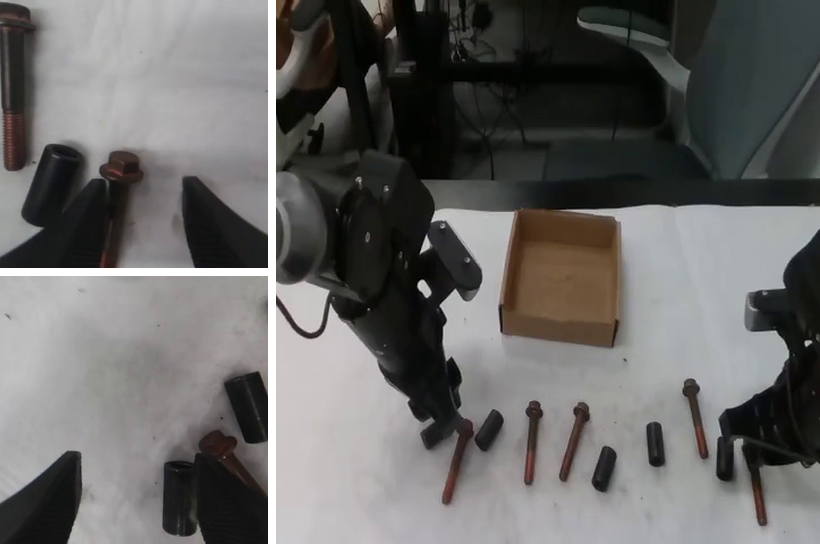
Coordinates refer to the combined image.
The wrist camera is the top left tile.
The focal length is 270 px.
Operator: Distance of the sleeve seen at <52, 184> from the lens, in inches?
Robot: 5 inches
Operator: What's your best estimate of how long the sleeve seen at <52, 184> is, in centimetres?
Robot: 4 centimetres
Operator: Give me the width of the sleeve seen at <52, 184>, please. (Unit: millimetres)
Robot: 17 millimetres
